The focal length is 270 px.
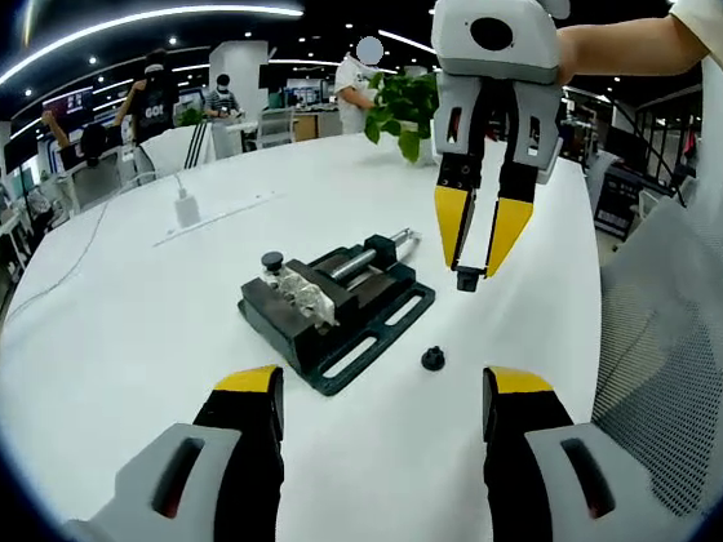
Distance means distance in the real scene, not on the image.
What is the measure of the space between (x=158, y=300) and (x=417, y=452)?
0.304m

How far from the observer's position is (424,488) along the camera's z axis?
12.1 centimetres

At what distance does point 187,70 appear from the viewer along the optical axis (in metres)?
3.590

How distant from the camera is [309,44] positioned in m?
4.309

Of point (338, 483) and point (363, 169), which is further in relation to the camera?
point (363, 169)

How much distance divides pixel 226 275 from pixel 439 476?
0.959 feet

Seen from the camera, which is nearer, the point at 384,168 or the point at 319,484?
the point at 319,484

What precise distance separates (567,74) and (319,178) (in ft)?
1.896

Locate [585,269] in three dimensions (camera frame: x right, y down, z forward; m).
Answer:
(0.327, 0.002, 0.302)

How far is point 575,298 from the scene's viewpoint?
0.252 meters

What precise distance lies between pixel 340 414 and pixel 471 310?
15.9cm

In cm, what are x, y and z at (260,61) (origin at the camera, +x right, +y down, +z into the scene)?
(-215.9, -420.8, 407.9)

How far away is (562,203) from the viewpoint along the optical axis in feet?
1.764

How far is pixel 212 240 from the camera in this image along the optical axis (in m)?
0.370

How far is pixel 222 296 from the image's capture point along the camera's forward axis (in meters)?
0.267

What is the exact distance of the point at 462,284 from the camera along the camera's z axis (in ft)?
0.488

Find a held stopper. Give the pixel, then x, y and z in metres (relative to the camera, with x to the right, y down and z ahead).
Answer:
(468,280), at (0.060, 0.006, 0.147)
